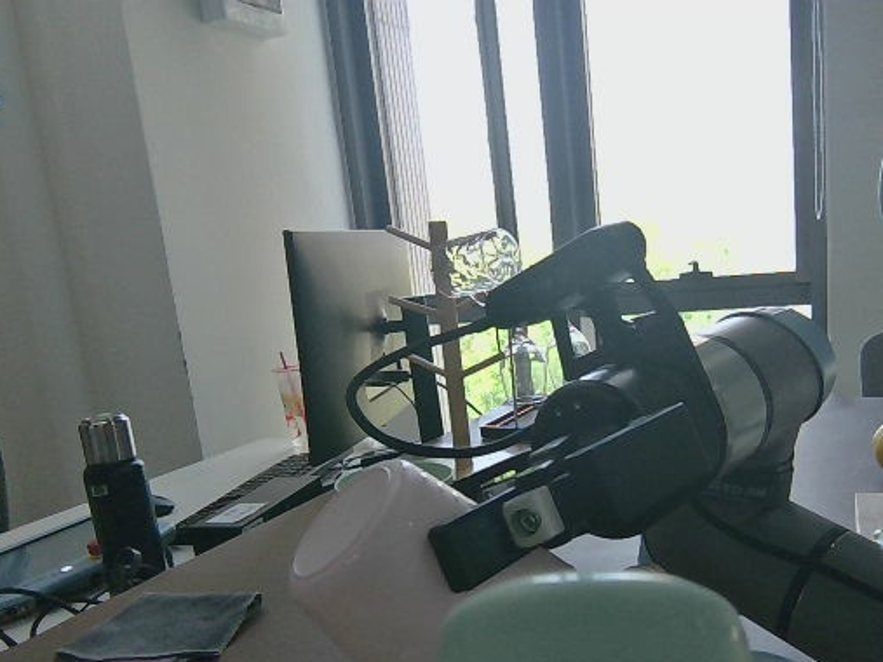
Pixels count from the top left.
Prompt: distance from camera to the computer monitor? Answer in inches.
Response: Roughly 47 in.

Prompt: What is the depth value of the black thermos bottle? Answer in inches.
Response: Roughly 39 in.

